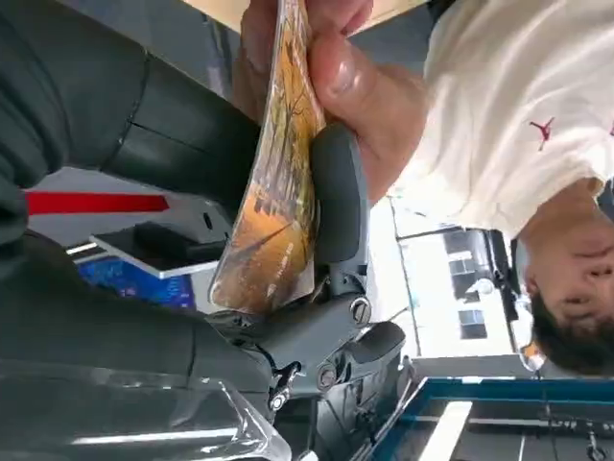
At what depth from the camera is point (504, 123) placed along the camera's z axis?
2.091 ft

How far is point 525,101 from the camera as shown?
62.4cm

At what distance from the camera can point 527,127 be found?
0.638 meters

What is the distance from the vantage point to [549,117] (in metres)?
0.631
